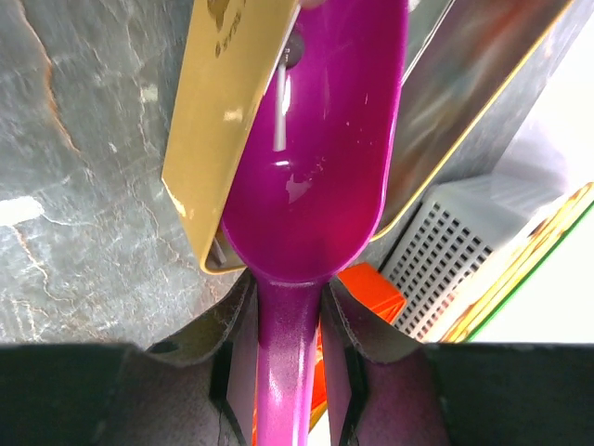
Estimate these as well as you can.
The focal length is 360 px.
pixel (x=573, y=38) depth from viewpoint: 39.7 cm.
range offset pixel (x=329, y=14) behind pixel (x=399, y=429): 7.4 cm.
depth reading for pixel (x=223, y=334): 8.1 cm.
